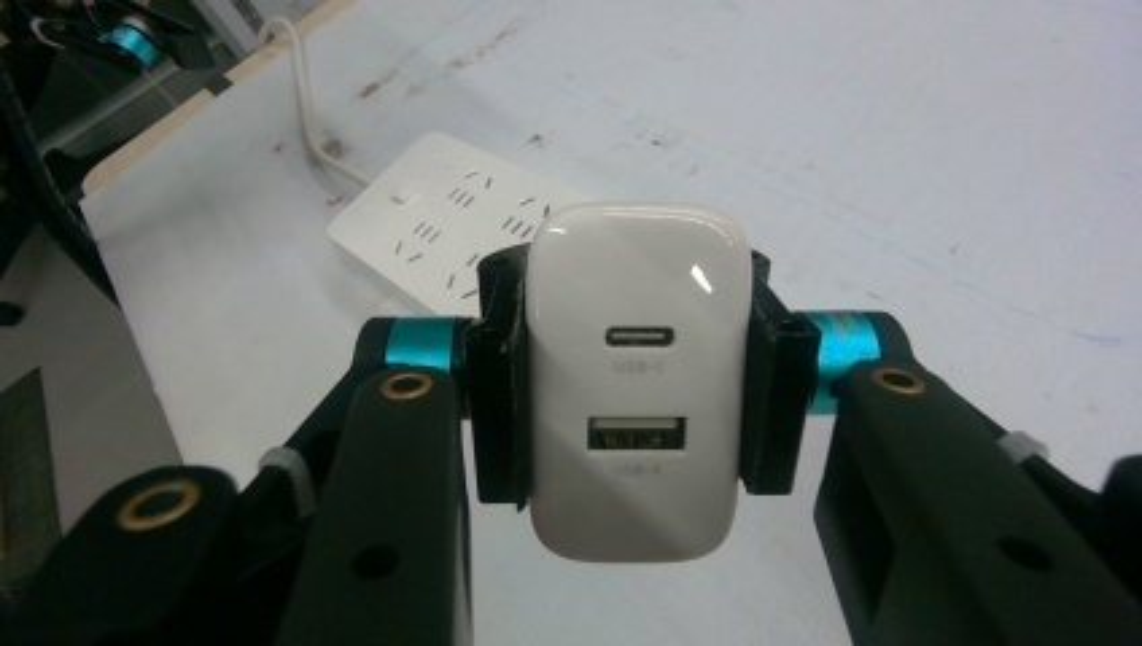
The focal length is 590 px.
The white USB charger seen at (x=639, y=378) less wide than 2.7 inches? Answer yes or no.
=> yes
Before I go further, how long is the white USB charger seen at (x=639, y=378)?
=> 2.3 inches
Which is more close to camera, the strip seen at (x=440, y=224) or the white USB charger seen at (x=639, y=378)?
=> the white USB charger
